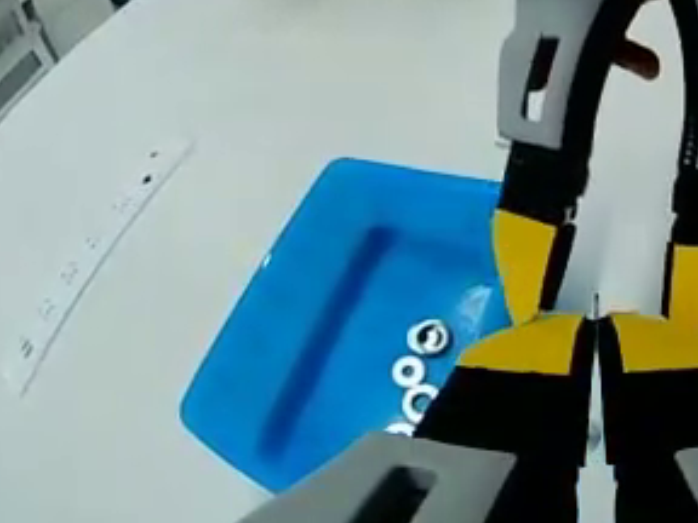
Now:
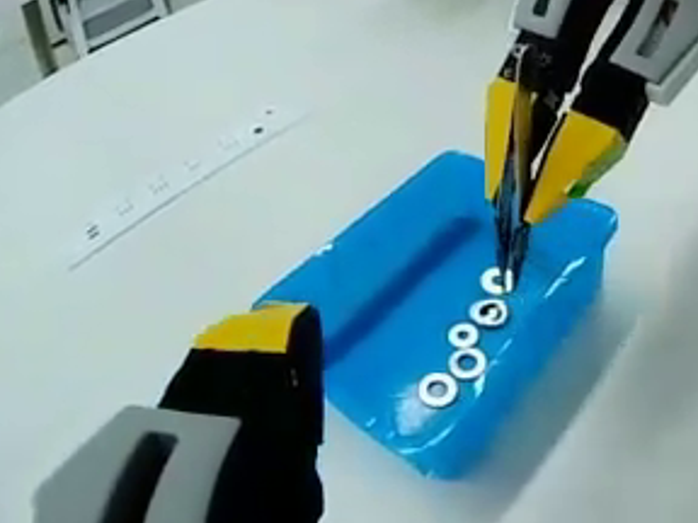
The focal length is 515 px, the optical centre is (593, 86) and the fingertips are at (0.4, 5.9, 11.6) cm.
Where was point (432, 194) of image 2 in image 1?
[333, 210]
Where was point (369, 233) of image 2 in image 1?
[276, 279]
